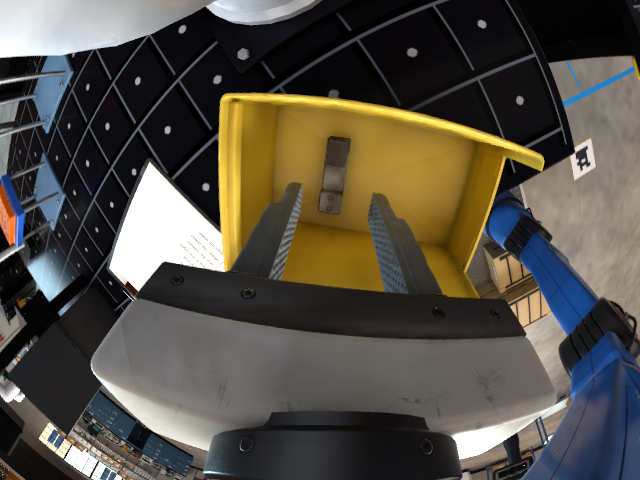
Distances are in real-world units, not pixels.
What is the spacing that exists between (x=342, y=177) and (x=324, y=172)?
20 mm

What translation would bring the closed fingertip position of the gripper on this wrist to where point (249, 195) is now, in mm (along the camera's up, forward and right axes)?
(11, 31, -79)

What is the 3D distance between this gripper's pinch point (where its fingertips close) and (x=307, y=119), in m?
0.116

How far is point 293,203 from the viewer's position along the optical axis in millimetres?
162

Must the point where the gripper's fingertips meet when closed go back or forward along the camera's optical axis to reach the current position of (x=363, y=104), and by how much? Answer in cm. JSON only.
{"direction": "back", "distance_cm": 6.4}

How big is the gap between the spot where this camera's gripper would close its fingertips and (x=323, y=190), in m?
0.069

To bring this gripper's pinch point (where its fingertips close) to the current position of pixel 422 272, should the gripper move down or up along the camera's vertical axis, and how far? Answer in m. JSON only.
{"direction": "down", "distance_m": 0.045}

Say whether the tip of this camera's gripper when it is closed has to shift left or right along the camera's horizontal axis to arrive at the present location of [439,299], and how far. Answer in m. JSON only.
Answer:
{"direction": "right", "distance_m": 0.027}

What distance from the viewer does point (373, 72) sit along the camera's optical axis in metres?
0.230

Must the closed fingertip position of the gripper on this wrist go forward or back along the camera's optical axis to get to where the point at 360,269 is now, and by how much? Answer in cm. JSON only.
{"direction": "forward", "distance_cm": 4.1}

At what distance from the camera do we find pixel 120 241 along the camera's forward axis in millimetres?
386

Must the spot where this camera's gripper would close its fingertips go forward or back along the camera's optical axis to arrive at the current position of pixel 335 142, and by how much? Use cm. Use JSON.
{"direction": "forward", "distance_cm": 4.6}

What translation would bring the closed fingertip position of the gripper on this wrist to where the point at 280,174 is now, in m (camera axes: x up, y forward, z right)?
(0.045, 0.088, -0.059)

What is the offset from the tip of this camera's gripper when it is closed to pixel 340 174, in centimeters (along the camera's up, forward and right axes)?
(3.8, 6.3, 0.9)

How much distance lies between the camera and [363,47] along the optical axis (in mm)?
218

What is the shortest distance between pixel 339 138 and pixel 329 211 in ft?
0.256

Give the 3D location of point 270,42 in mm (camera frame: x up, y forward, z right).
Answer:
(210, 218, -53)

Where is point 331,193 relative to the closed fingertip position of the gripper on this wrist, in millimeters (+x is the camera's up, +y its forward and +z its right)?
(18, 62, -1)

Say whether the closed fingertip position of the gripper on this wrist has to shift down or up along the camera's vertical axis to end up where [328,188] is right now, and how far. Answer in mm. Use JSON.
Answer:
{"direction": "up", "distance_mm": 25}

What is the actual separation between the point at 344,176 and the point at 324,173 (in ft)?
0.070
